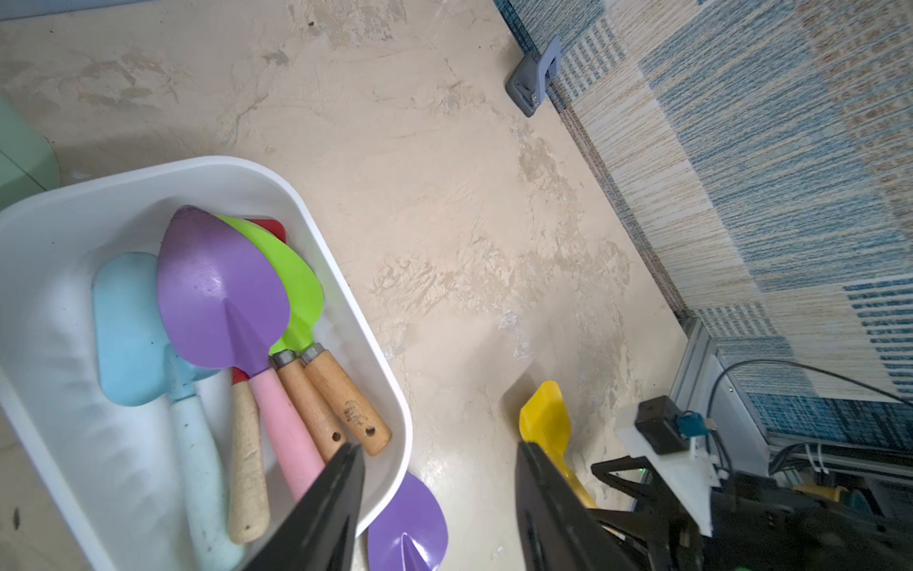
gripper approach offset of the purple shovel at (223, 300) (cm):
12.0
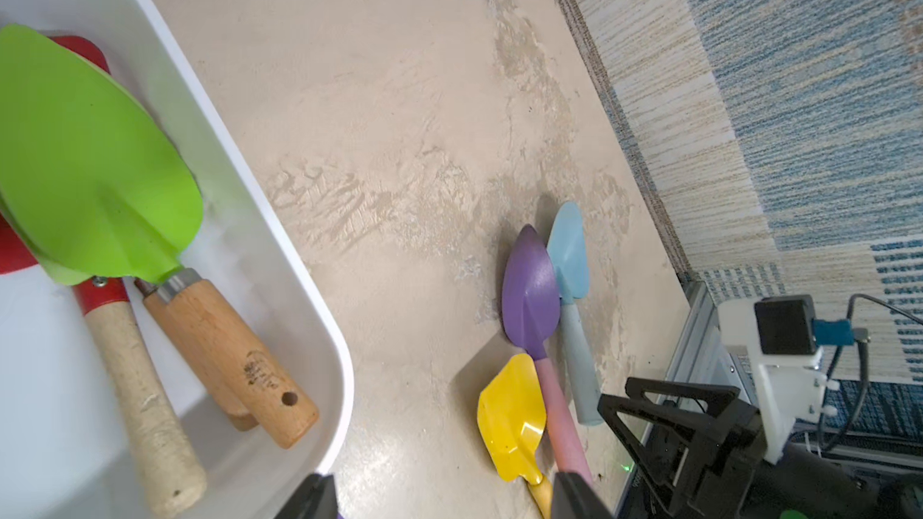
gripper approach offset of the wooden handle at (171, 473) (cm):
4.9
